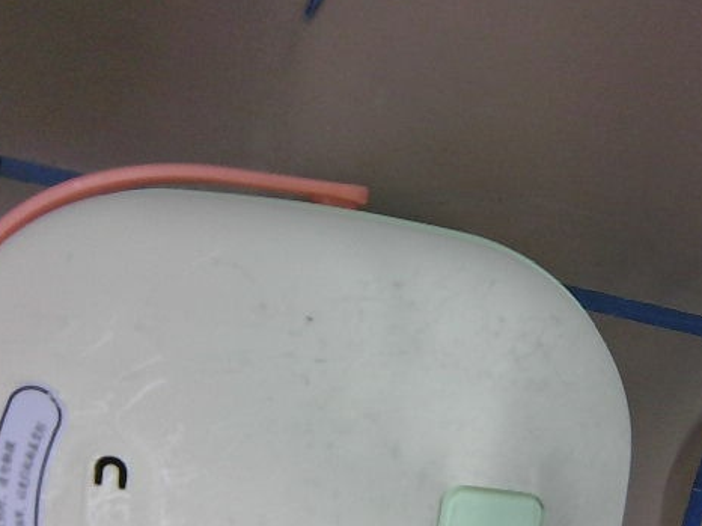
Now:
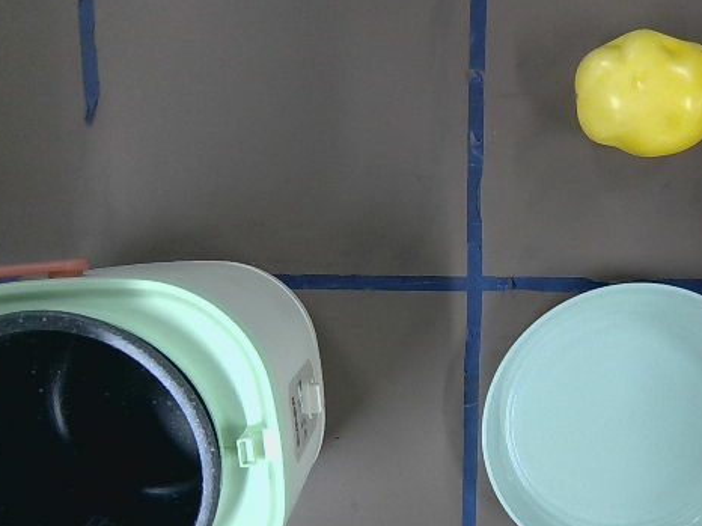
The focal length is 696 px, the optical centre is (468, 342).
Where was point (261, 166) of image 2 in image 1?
[521, 125]
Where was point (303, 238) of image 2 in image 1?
[549, 231]
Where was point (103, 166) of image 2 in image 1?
[312, 77]
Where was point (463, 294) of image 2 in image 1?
out of view
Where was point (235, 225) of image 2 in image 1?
[466, 194]
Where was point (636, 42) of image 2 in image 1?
out of view
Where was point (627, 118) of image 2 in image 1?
out of view
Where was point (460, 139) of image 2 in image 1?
out of view
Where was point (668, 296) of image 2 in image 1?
out of view
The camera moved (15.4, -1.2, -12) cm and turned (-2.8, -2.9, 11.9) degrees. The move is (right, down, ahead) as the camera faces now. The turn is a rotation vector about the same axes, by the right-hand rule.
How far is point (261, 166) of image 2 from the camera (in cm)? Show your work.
In image 1: (521, 125)
Lens distortion: small
With the camera's turn undone = (521, 125) rotated by (2.8, 2.9, -11.9) degrees = (507, 76)
Shift in x = 507 − 261 = 246 px
Pixels from centre = 507 − 468 = 39 px
Depth = (focal length × move right − pixels from centre × move ahead) ÷ shift = (696 × 15.4 − 39 × (-12)) ÷ 246 = (10718.4 − (-468)) ÷ 246 = 11186.4 ÷ 246 = 45.5 cm
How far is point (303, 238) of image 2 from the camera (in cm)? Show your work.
In image 1: (549, 231)
Lens distortion: small
With the camera's turn undone = (549, 231) rotated by (2.8, 2.9, -11.9) degrees = (557, 177)
Shift in x = 557 − 303 = 254 px
Pixels from centre = 557 − 468 = 89 px
Depth = (focal length × move right − pixels from centre × move ahead) ÷ shift = (696 × 15.4 − 89 × (-12)) ÷ 254 = (10718.4 − (-1068)) ÷ 254 = 11786.4 ÷ 254 = 46.4 cm
